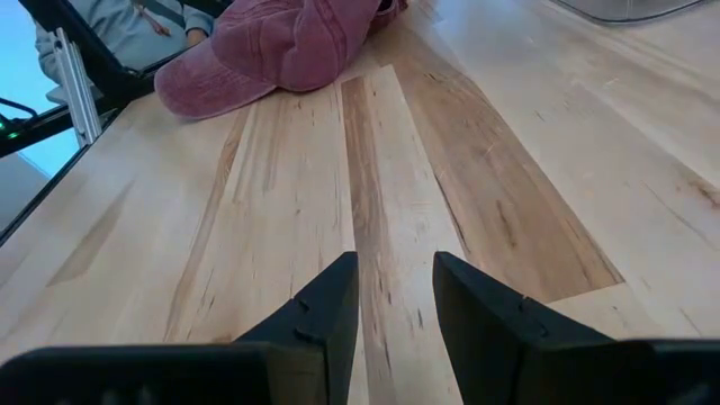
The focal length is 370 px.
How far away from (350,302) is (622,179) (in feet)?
0.40

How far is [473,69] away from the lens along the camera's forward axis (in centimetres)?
24.0

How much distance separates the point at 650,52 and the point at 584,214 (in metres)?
0.12

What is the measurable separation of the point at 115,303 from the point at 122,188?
146mm

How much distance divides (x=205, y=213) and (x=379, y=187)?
0.12 meters

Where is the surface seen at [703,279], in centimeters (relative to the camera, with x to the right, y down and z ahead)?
(9.9, 2.2, 10.6)

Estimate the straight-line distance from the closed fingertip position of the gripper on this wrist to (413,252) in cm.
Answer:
4.3

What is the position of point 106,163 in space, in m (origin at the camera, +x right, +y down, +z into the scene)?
(-0.264, -0.041, 0.365)

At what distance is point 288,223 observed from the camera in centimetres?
19.4

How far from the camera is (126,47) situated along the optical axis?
1075 mm

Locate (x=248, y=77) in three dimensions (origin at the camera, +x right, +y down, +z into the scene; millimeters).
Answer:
(-107, -115, 328)

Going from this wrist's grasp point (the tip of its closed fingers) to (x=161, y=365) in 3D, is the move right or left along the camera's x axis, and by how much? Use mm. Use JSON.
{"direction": "left", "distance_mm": 30}

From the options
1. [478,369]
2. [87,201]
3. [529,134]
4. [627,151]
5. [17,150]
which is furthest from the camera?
[17,150]

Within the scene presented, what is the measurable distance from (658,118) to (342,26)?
226mm

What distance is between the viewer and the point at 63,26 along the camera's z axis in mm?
430

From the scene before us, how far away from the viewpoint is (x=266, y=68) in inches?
12.42

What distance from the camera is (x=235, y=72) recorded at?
33.1 cm

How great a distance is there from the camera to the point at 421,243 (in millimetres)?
153

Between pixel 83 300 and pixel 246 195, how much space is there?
0.364ft

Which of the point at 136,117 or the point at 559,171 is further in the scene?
the point at 136,117

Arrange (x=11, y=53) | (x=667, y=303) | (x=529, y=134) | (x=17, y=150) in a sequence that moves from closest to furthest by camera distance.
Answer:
(x=667, y=303) → (x=529, y=134) → (x=17, y=150) → (x=11, y=53)

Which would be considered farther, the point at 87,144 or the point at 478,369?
the point at 87,144

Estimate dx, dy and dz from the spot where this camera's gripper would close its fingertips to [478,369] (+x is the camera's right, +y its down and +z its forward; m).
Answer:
(0.012, 0.015, -0.036)

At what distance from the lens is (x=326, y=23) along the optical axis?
0.946 feet

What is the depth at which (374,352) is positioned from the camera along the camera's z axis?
126 millimetres

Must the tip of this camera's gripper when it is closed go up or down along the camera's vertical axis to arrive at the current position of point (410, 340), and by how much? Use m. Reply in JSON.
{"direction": "down", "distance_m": 0.028}

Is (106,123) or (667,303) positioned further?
(106,123)
